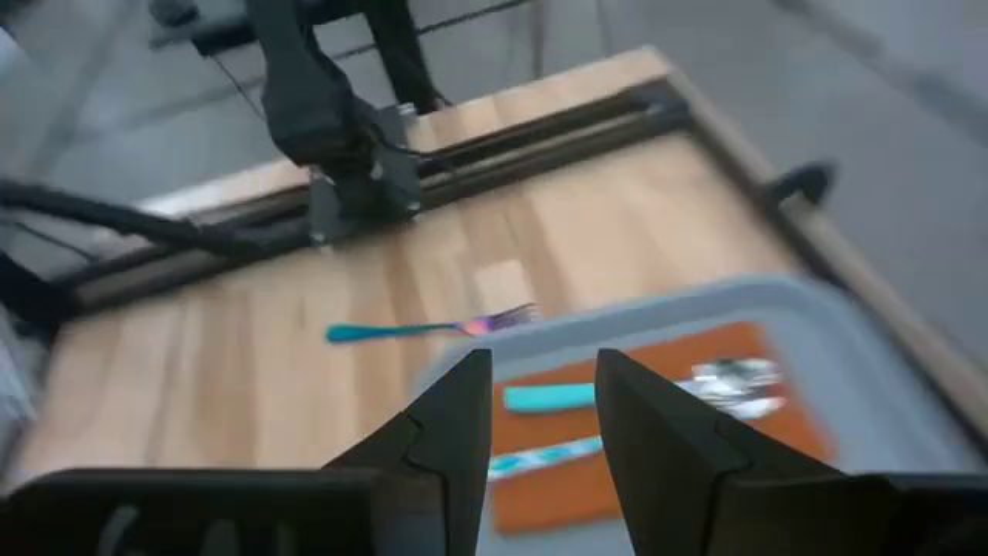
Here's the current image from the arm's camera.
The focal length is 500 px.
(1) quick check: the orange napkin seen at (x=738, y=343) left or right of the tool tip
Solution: right
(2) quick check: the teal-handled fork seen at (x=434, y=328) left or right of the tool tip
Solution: left
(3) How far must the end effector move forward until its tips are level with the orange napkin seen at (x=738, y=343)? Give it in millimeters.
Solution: 250 mm
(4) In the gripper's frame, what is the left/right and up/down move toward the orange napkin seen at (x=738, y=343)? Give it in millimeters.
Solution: 178 mm to the right, 126 mm down
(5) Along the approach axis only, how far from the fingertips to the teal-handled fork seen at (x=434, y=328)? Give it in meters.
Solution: 0.317 m
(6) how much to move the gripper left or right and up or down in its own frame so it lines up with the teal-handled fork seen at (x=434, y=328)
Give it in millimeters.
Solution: 67 mm to the left, 146 mm down
